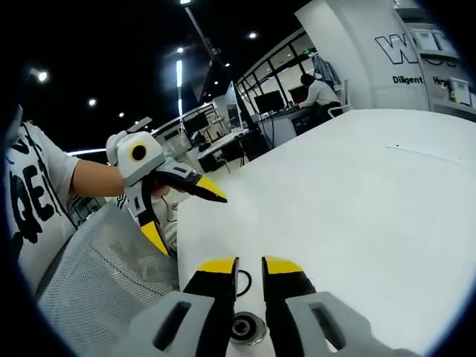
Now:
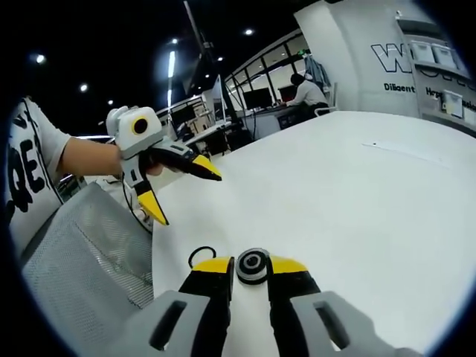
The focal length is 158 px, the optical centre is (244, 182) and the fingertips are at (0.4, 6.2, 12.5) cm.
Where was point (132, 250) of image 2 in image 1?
[155, 269]
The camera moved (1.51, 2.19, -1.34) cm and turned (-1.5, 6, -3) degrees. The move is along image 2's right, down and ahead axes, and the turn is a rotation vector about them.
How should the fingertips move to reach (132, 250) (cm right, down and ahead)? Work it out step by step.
In image 1: (155, 269)
Lens distortion: too large to triangulate
Depth ≈ 22.7 cm
Right of the camera ≈ -21.8 cm
Down from the camera ≈ 13.3 cm
Offset = (right, down, depth) − fingertips = (-21.8, 13.3, 22.7) − (0.4, 6.2, 12.5) = (-22.2, 7.1, 10.2) cm
Between the fingers? no
